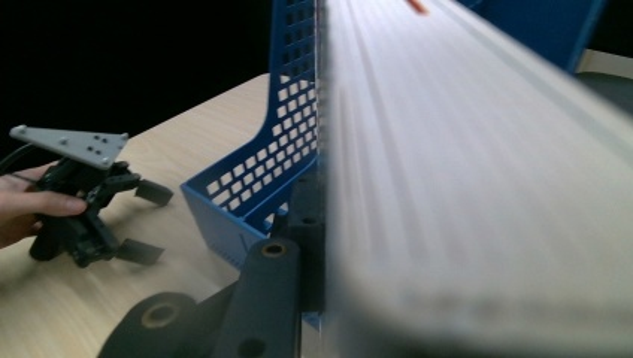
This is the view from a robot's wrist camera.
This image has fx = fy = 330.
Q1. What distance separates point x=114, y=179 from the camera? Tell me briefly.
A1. Along the camera's viewing axis, point x=114, y=179 is 369 millimetres out.

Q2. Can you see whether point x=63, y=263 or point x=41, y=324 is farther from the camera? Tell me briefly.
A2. Of point x=63, y=263 and point x=41, y=324, the more distant from the viewpoint is point x=63, y=263.

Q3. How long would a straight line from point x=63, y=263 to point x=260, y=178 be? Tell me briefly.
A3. The actual distance between point x=63, y=263 and point x=260, y=178 is close to 237 millimetres.

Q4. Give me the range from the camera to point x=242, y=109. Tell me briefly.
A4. In camera coordinates, point x=242, y=109 has a depth of 622 millimetres.

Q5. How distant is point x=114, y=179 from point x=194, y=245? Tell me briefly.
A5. The segment joining point x=194, y=245 and point x=114, y=179 has a length of 121 millimetres.

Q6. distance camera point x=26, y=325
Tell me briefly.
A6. Point x=26, y=325 has a depth from the camera of 302 millimetres.

